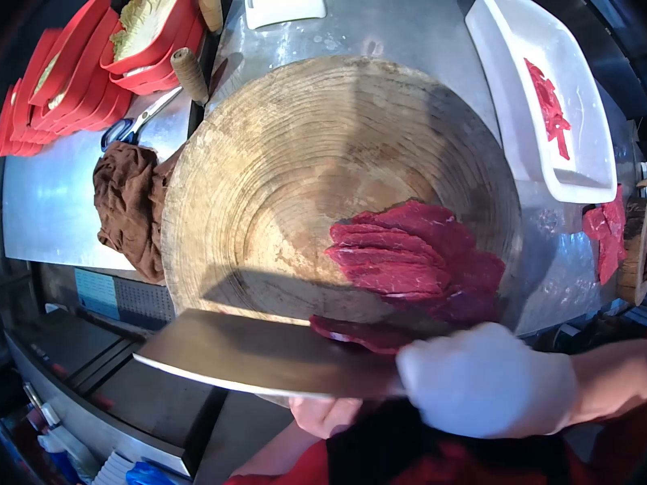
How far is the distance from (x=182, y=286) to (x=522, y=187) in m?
0.537

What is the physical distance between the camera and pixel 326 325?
22.7 cm

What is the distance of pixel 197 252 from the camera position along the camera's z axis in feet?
0.739

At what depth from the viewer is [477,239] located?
233 millimetres

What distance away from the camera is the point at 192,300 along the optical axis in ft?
0.760

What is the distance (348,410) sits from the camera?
15.8cm

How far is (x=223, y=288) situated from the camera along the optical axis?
0.232 metres

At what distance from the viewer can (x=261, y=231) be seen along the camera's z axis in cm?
22.6

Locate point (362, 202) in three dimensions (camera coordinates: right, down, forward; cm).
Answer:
(3.5, -3.7, 22.5)

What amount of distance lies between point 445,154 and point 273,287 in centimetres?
21.8

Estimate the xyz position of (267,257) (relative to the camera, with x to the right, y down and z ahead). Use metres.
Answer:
(-0.052, 0.014, 0.230)

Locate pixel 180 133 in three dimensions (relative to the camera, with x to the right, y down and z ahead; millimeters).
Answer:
(-207, -158, 291)

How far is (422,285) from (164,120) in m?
0.410

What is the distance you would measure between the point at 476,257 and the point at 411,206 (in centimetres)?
9.7

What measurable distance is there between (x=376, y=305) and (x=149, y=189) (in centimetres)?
33.7

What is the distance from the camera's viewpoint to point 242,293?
0.233 m

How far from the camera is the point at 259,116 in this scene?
20.8 centimetres

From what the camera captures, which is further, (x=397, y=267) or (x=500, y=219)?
(x=500, y=219)

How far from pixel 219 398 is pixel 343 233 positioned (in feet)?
3.184
